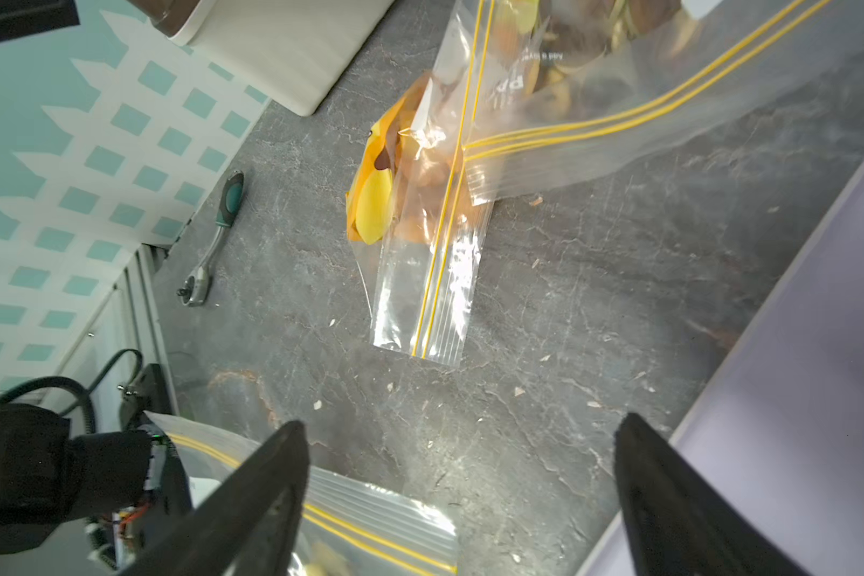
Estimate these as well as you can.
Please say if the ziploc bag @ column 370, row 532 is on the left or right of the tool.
left
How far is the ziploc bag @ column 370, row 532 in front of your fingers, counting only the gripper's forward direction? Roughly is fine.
roughly 2 centimetres
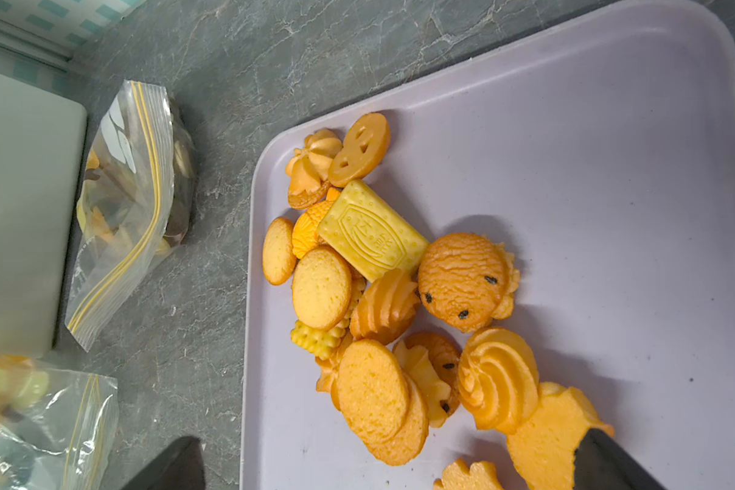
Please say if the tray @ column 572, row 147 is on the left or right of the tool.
right
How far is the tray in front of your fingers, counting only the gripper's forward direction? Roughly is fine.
roughly 12 centimetres
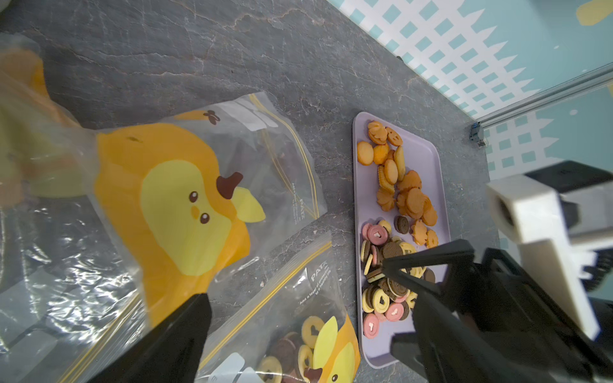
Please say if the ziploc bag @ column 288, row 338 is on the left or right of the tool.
left
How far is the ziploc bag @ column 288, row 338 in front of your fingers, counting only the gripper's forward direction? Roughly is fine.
roughly 7 centimetres
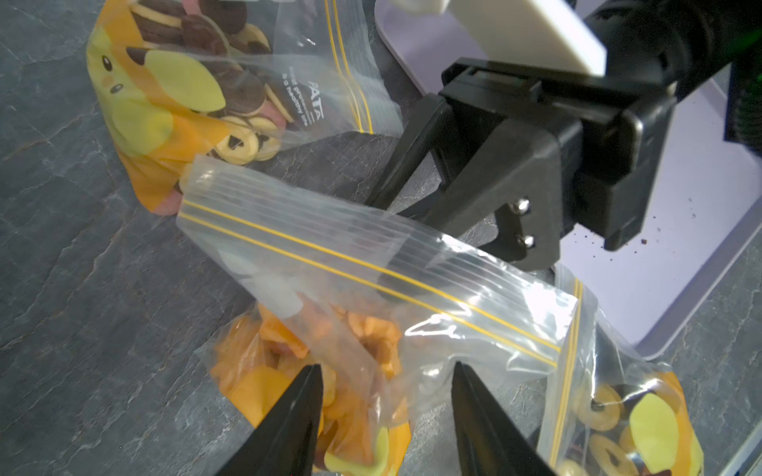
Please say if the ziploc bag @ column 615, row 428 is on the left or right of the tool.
right
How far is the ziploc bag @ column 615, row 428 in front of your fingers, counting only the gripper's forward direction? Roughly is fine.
roughly 4 centimetres
